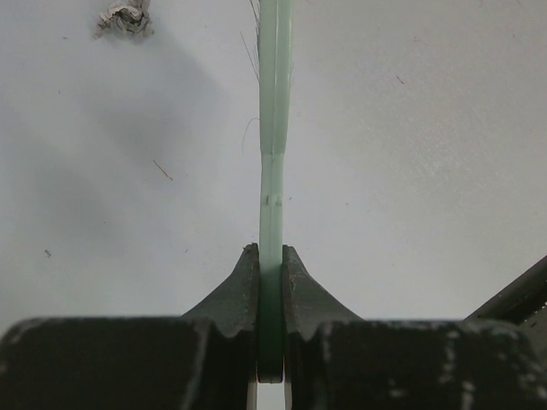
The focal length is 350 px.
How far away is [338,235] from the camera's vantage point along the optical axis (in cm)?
34.3

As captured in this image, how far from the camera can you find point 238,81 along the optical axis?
32.2 cm

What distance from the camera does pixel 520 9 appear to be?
1.047 ft

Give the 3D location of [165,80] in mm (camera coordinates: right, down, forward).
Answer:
(-99, -115, 320)

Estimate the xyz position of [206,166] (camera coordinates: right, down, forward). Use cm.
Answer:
(-6.3, -3.7, 33.1)

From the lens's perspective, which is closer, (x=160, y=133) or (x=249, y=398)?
(x=249, y=398)

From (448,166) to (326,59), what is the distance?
158mm

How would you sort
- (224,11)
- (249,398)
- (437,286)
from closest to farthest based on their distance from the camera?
(249,398) < (224,11) < (437,286)

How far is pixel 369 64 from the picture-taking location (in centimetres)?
32.3

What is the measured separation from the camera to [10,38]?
0.311m

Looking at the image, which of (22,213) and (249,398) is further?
(22,213)

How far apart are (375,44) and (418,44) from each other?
1.61 inches

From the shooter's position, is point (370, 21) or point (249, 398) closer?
point (249, 398)

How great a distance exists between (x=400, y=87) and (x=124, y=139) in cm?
26.5

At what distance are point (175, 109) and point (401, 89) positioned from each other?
21.3 centimetres

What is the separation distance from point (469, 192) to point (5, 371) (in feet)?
1.250

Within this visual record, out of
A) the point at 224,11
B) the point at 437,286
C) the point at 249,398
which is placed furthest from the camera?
the point at 437,286

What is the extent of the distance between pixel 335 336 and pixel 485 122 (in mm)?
373

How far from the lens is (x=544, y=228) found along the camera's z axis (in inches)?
13.73

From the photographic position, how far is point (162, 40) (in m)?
0.315

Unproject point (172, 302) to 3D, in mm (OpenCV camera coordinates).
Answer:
(-100, 97, 347)

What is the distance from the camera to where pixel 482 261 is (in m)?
0.352

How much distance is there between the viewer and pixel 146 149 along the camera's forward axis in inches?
12.91
